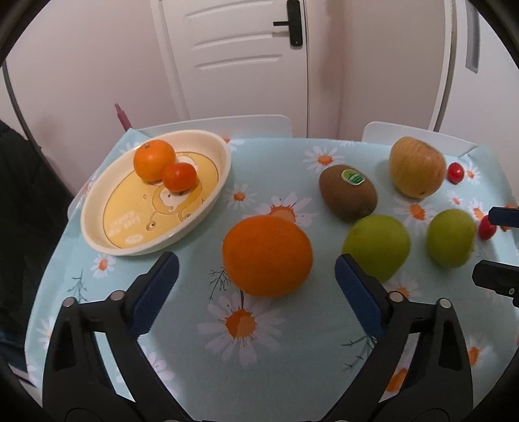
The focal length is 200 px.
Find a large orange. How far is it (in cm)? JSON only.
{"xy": [268, 255], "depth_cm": 11.0}
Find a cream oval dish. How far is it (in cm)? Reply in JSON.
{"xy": [97, 227], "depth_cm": 17.6}
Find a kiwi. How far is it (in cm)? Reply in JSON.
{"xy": [348, 192], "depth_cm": 15.4}
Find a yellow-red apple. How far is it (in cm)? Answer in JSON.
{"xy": [417, 171], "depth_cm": 14.7}
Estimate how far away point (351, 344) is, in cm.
10.0
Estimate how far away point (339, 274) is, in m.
0.10
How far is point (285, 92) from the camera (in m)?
1.00
